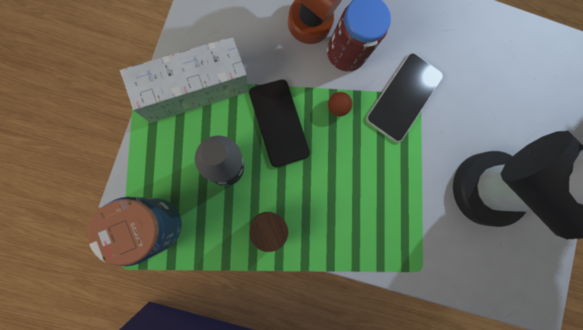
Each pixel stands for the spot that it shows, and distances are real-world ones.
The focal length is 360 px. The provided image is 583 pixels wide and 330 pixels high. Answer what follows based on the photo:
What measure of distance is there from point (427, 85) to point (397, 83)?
5.8 cm

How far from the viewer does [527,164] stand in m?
0.495

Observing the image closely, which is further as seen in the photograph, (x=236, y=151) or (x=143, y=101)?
(x=143, y=101)

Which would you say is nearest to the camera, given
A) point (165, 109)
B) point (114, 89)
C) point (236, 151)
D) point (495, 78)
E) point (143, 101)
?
point (236, 151)

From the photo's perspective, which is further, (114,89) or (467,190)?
(114,89)

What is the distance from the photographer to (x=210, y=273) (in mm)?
1305

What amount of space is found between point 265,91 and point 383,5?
0.232 m

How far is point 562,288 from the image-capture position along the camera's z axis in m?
0.659

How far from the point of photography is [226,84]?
21.96 inches

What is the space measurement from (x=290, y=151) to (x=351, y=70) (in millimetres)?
185

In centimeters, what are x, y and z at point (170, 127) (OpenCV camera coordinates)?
(-20.6, -6.4, 61.6)

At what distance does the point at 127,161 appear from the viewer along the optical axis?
603 millimetres

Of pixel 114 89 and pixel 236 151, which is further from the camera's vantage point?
pixel 114 89

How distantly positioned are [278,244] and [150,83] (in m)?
0.305

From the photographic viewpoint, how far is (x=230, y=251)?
0.605m

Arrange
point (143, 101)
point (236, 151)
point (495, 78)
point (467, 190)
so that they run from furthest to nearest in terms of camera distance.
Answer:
point (495, 78) > point (467, 190) > point (143, 101) > point (236, 151)

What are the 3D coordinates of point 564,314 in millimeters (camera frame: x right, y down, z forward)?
(1081, 591, 1428)

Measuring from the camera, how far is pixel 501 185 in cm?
56.5

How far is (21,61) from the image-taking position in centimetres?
131.4

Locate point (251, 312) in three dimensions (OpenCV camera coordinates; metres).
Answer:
(-0.145, 0.533, 1.306)

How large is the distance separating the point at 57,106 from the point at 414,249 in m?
1.311

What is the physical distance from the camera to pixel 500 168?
1.939 ft

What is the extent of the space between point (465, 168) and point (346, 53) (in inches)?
11.39
